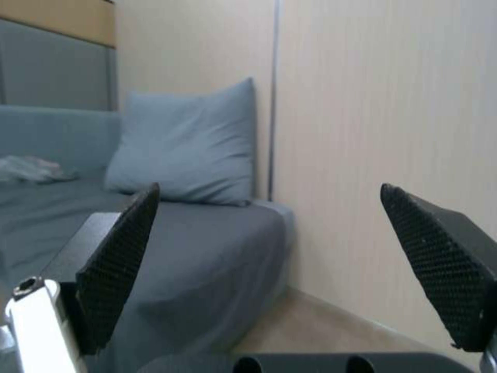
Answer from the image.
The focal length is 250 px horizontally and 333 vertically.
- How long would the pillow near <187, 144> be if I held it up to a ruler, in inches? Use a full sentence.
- The length of the pillow near <187, 144> is about 23.4 in.
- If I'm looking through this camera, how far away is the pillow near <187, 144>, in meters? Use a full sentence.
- The estimated depth of the pillow near <187, 144> from the camera is 1.038 m.
